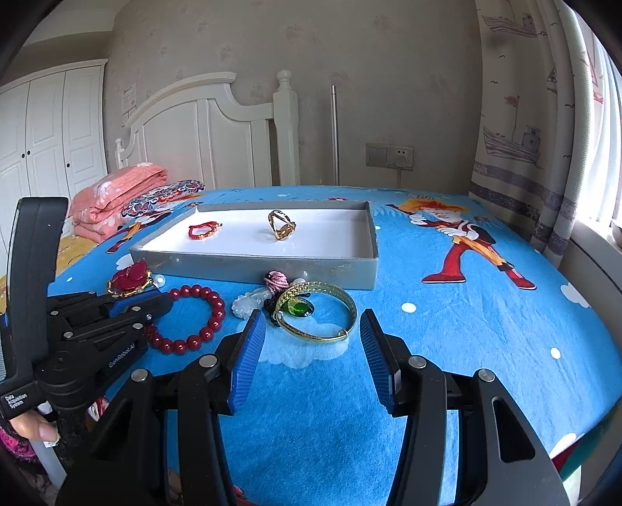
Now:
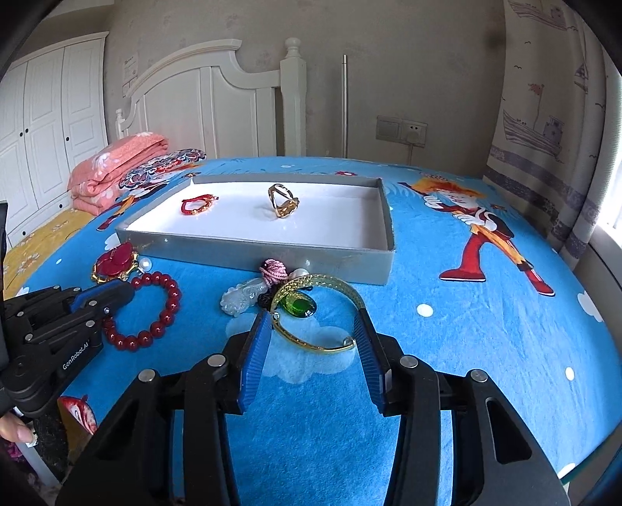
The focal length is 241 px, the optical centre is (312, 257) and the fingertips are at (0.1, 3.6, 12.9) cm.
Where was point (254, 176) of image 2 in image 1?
[254, 204]
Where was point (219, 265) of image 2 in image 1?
[226, 279]
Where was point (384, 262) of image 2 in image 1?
[371, 269]
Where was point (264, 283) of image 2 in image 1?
[268, 291]
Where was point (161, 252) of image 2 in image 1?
[173, 270]
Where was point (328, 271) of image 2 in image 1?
[323, 279]
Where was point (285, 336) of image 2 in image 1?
[289, 330]
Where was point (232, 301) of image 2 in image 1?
[242, 306]
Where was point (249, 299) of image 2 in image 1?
[257, 304]
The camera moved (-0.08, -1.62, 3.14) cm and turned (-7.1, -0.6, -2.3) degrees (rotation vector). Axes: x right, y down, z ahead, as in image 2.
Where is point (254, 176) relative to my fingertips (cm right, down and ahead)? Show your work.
Same point in image 1: (254, 204)
Lens distortion: small
Corrected for the turn = (254, 204) rotated by (7.1, 0.6, 2.3) degrees = (257, 169)
Disparity in y = 169 - 176 = -7 px, too small to triangulate
Depth by eye ~ 32.4 cm
Right of the camera ~ -8.3 cm
Down from the camera ~ -11.7 cm
Offset = (right, down, depth) - fingertips = (-8.3, -11.7, 32.4) - (0.1, 3.6, 12.9) = (-8.4, -15.3, 19.5) cm
Between the fingers? no
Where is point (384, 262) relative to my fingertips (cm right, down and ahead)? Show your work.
Same point in image 1: (371, 269)
Lens distortion: small
Corrected for the turn = (371, 269) rotated by (7.1, 0.6, 2.3) degrees = (374, 242)
Disparity in y = 242 - 262 = -20 px
Pixels from centre = 242 - 257 = -15 px
Depth = (focal length * move down - pixels from centre * move ahead) / disparity = (241 * (-1.62) - (-15) * 3.14) / (-20) = (-390.42 - (-47.1)) / (-20) = -343.32 / (-20) = 17.2 cm
Right of the camera ~ 5.3 cm
Down from the camera ~ 0.4 cm
Offset = (right, down, depth) - fingertips = (5.3, 0.4, 17.2) - (0.1, 3.6, 12.9) = (5.2, -3.2, 4.3) cm
Between the fingers? no
